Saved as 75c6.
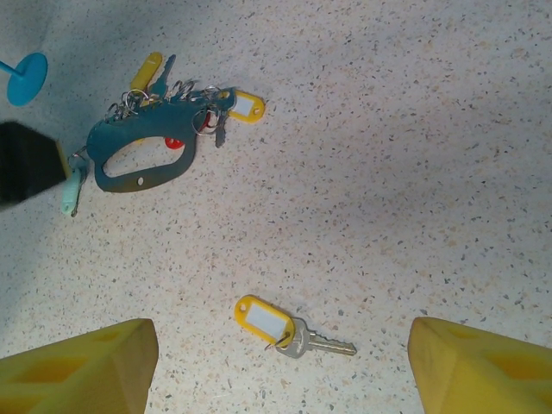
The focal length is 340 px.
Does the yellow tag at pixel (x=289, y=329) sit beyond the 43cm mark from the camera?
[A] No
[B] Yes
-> A
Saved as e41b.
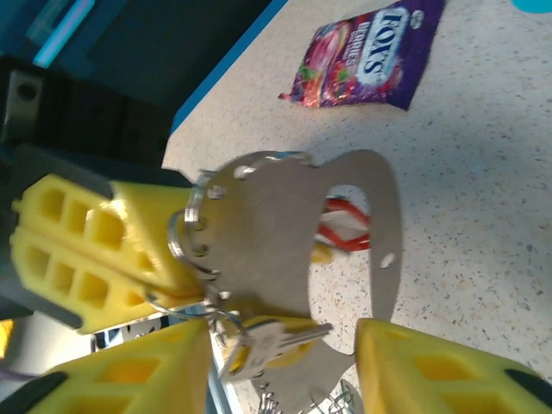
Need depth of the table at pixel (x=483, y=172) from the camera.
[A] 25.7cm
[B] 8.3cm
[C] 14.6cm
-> A
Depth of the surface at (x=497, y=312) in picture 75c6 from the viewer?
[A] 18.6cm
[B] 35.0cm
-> A
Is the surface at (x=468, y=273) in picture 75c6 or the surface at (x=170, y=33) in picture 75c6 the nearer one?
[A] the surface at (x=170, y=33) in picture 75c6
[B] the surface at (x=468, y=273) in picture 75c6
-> B
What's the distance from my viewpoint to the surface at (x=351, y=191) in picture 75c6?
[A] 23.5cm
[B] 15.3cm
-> A
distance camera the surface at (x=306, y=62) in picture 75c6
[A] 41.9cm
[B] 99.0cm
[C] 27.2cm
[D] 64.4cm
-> C
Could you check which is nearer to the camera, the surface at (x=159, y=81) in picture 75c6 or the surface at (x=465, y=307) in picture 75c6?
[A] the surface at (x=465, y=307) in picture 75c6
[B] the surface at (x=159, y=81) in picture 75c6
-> A
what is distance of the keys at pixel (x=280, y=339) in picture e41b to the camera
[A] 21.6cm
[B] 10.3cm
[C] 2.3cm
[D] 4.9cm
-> B
